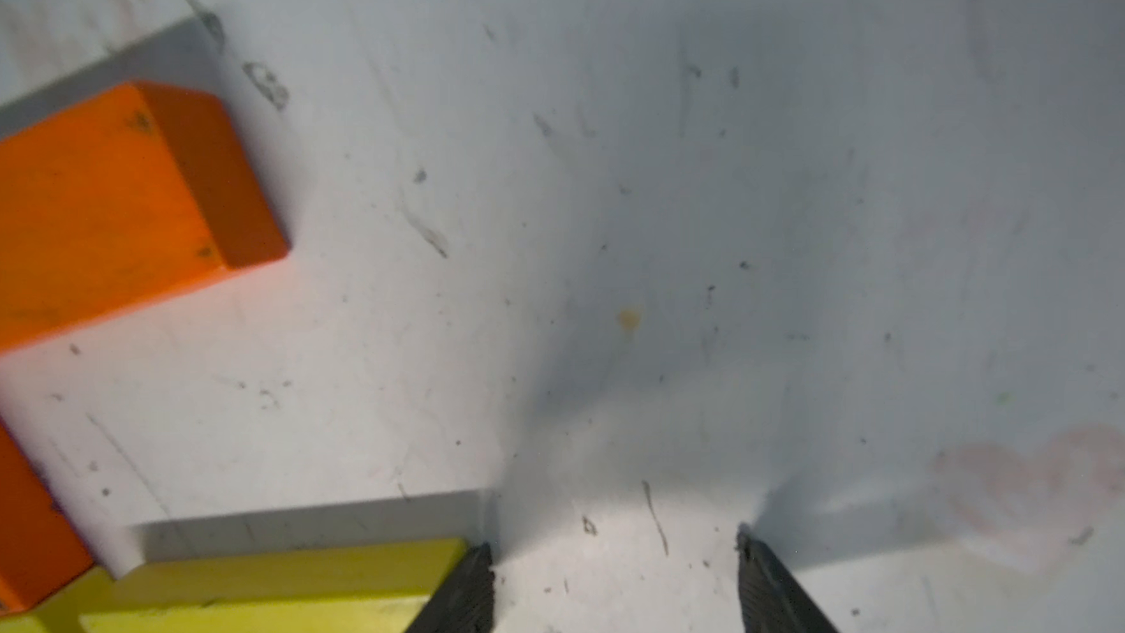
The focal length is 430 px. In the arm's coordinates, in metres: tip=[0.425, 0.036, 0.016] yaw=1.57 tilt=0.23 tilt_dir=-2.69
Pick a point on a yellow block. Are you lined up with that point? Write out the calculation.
Yellow block: pixel (294, 619)
Spot straight below the gripper: (608, 550)
Gap right in the image ~ -0.068 m
Gap up in the image ~ -0.011 m
Image right, in the arm's axes = (cos(yaw), sin(yaw)) = (cos(1.57), sin(1.57)) = (0.001, 1.000)
Image up, in the arm's axes = (-sin(yaw), cos(yaw)) = (-1.000, 0.001)
Move = gap right * image right + gap up * image up = -0.068 * (0.001, 1.000) + (-0.011) * (-1.000, 0.001) = (0.011, -0.068) m
Goal = tip + move = (0.425, 0.036) + (0.011, -0.068) = (0.436, -0.032) m
Length of the move = sqrt(0.011**2 + (-0.068)**2) = 0.069 m
Lined up (within 0.02 m)? 0.069 >= 0.02, so no
